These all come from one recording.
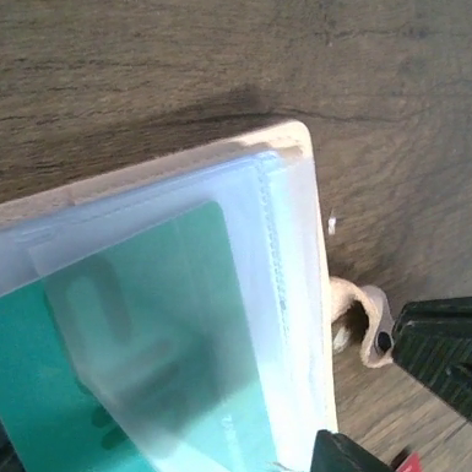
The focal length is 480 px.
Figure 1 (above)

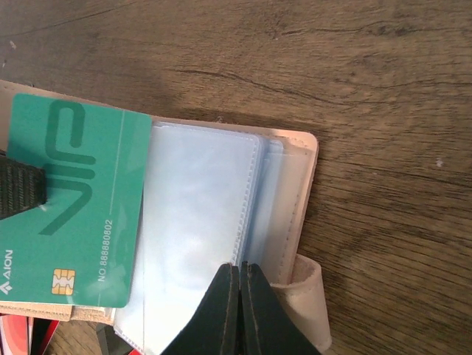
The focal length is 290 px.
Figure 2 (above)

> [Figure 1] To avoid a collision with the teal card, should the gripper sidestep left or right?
right
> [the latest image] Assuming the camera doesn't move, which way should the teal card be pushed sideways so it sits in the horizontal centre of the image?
right
